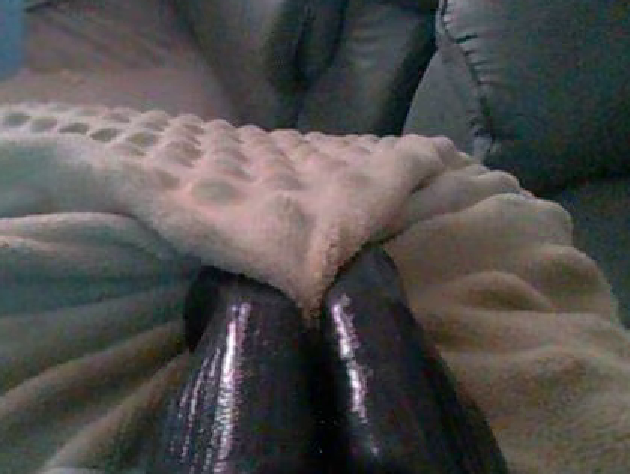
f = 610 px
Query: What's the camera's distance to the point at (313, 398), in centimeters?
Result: 6.9 cm.
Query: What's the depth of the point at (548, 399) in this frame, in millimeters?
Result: 88 mm from the camera.
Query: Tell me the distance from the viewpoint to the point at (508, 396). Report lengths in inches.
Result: Roughly 3.5 in from the viewpoint.
